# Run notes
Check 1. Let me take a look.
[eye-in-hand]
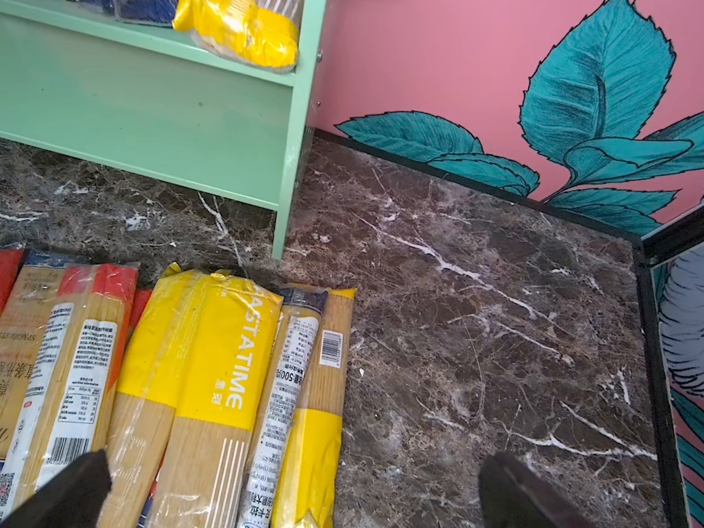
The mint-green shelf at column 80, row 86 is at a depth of 0.39 meters.
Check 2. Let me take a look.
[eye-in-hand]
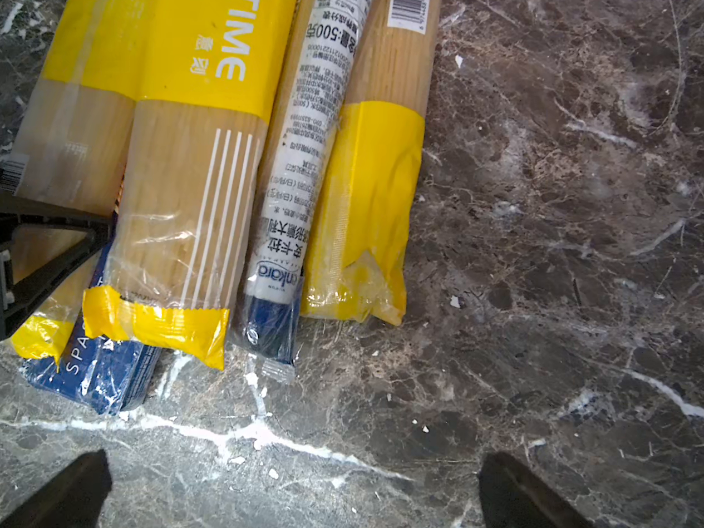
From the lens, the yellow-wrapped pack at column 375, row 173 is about 0.23 meters away.
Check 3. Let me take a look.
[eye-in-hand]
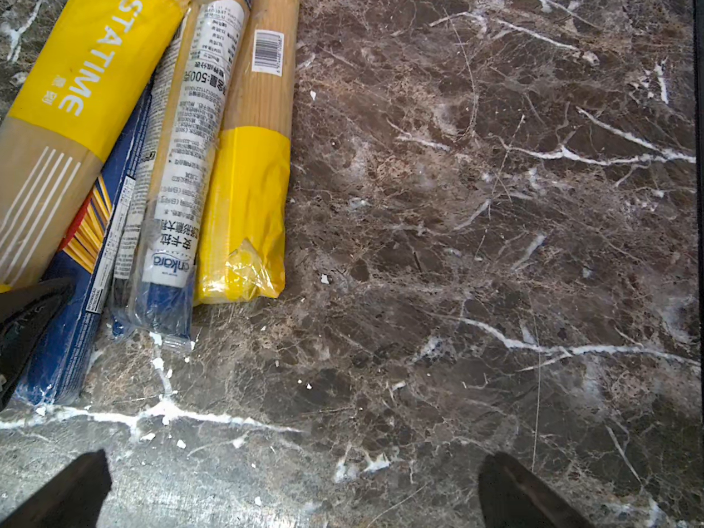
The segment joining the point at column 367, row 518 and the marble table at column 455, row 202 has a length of 0.24 meters.
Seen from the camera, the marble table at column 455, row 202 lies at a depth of 0.34 meters.
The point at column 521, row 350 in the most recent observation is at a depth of 0.33 meters.
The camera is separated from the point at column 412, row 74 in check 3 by 0.36 meters.
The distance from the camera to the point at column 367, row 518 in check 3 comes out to 0.28 meters.
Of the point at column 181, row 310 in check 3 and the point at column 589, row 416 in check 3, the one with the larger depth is the point at column 589, row 416 in check 3.
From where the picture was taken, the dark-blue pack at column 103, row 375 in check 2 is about 0.20 meters away.
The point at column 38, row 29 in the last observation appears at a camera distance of 0.29 meters.
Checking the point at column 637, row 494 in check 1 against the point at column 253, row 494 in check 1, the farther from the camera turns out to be the point at column 637, row 494 in check 1.
